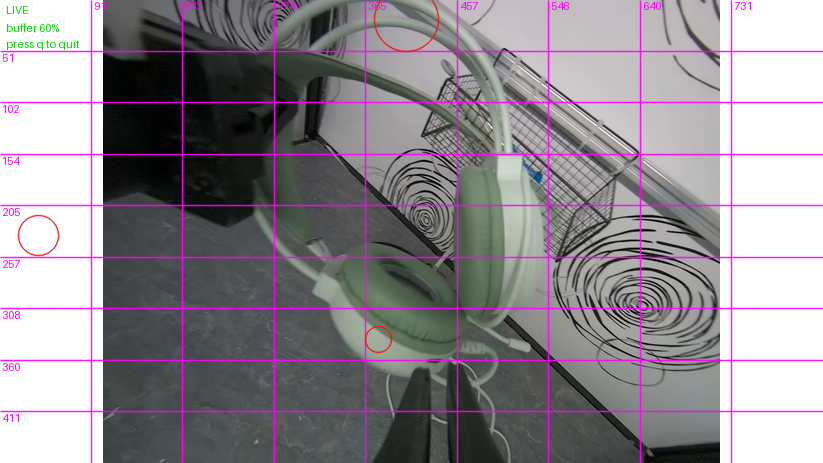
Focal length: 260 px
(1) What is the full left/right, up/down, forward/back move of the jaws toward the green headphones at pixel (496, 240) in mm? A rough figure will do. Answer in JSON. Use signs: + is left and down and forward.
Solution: {"left_mm": -36, "down_mm": -14, "forward_mm": 71}
